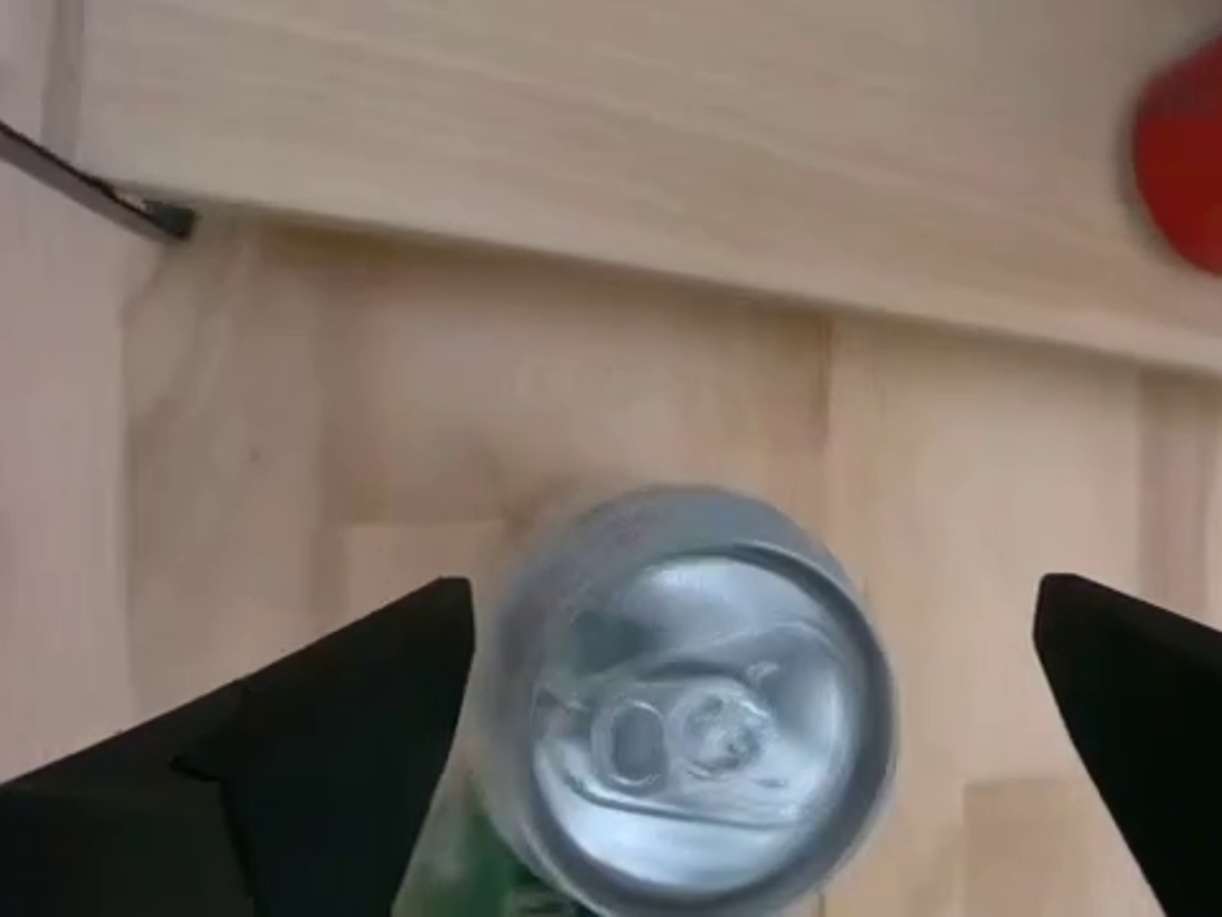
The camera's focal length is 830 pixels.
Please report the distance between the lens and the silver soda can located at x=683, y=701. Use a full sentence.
The distance from the camera to the silver soda can located at x=683, y=701 comes out to 10 centimeters.
